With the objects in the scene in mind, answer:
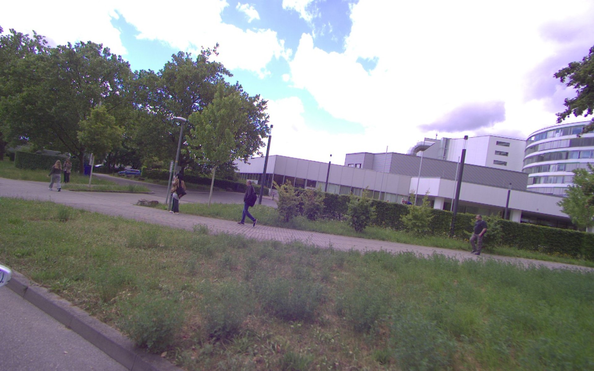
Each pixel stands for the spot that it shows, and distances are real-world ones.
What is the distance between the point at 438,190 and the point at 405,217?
27441mm

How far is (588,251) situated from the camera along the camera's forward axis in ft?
56.0

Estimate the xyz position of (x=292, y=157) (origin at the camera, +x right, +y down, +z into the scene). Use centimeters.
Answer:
(-91, -516, 4502)

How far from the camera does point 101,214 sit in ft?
29.9

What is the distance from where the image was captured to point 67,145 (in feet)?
98.1

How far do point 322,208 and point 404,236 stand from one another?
419 centimetres

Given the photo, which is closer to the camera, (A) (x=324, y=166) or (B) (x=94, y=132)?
(B) (x=94, y=132)

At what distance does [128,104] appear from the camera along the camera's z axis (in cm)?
3600

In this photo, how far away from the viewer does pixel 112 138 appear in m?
19.9

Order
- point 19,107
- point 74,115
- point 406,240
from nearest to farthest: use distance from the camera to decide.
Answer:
point 406,240
point 19,107
point 74,115

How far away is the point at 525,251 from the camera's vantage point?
1498 cm

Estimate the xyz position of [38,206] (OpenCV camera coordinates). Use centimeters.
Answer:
(-761, 36, 894)

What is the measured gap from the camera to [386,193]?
145 ft

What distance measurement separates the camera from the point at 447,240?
47.0 ft

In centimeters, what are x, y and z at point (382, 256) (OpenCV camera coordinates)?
(213, 154, 777)

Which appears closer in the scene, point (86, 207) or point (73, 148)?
point (86, 207)

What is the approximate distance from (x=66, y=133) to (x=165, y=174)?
11718 millimetres

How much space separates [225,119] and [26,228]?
10015 mm

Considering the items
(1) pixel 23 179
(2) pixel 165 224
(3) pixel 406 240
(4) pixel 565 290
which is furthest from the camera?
(1) pixel 23 179

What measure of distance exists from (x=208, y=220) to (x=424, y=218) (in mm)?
9995

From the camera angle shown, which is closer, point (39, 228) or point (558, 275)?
point (39, 228)

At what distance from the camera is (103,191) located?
64.6 feet

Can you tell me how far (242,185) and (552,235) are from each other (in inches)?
1222
